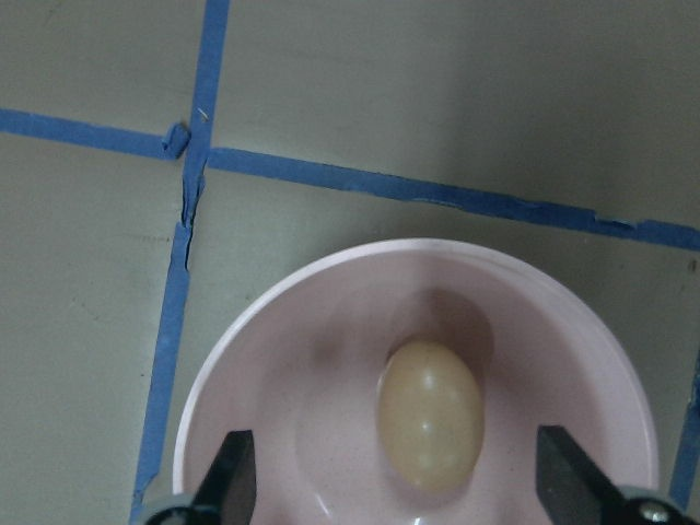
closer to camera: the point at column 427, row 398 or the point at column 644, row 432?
point at column 644, row 432
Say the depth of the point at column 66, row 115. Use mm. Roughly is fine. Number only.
212
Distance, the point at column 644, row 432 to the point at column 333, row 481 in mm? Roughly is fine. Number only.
122
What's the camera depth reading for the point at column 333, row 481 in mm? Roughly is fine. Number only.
215
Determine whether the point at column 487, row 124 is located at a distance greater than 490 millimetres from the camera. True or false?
false
